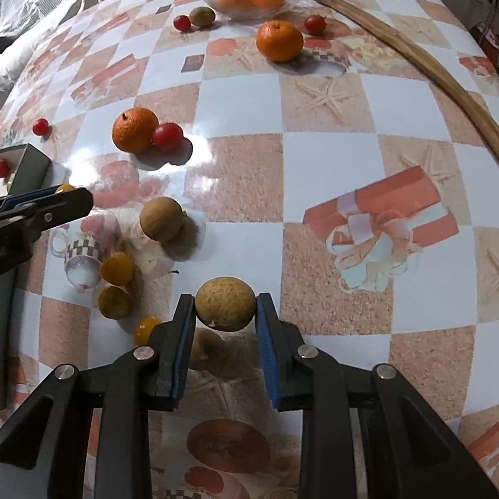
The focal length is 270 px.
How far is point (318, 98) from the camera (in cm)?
16.6
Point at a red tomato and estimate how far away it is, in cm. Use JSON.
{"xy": [169, 134], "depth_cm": 17.0}
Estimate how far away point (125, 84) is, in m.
0.23
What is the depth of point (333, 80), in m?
0.17
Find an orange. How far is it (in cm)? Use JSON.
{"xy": [279, 40], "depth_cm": 16.0}
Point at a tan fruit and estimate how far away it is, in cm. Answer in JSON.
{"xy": [226, 304], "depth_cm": 10.5}
